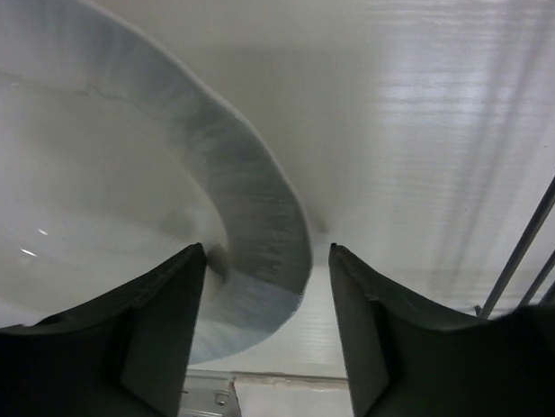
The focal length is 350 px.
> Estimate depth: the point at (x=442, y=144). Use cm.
Roughly 12.4 cm
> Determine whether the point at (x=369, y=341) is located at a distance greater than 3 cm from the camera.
Yes
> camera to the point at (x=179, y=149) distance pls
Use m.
Roughly 0.117 m
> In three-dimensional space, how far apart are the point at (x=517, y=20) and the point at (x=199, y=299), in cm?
Roughly 13.9 cm
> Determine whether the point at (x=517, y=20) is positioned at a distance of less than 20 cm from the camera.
Yes
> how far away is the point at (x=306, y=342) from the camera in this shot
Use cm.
Roughly 22.6 cm
